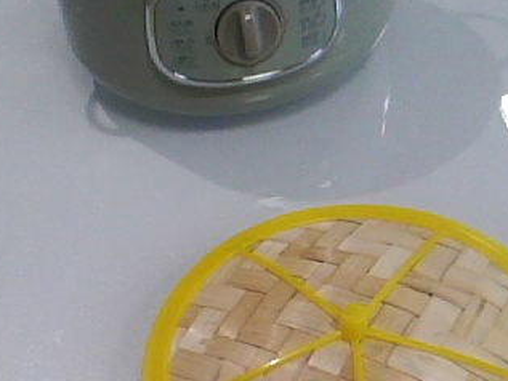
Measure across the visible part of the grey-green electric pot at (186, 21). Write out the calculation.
Actual span ≈ 22.1 cm
Edge pixels: (66, 24), (387, 24)
Span in the image = 387 − 66 = 321 px
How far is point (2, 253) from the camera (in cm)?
50.7
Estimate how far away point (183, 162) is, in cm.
54.2
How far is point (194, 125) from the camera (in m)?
0.566
